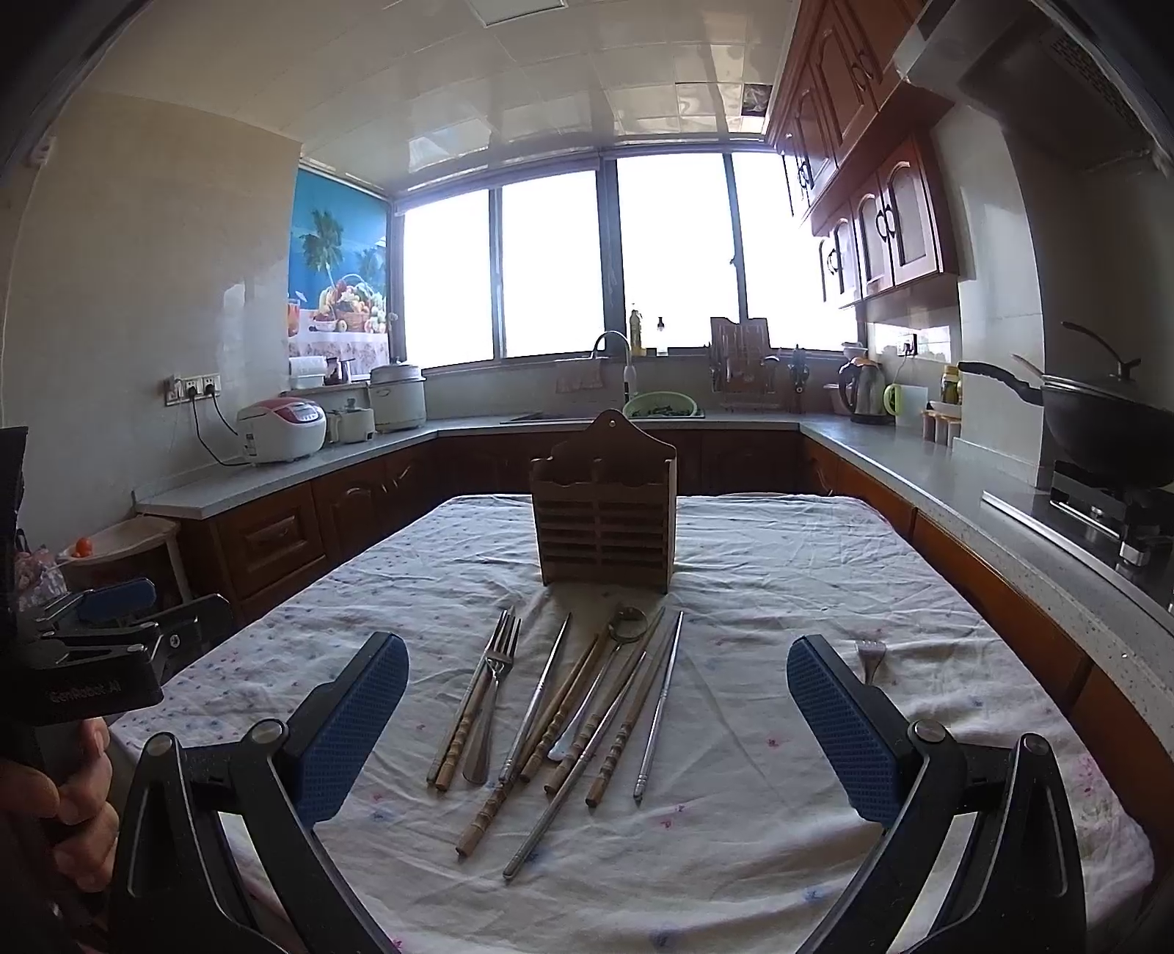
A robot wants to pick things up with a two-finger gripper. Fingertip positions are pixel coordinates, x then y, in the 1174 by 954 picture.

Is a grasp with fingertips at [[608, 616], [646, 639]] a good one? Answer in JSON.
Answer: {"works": true}

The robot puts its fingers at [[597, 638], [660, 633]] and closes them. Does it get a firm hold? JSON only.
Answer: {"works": false, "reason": "slips"}

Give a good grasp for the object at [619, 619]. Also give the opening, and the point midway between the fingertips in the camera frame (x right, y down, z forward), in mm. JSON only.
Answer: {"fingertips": [[596, 629], [657, 623]], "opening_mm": 56, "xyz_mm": [27, 111, 400]}

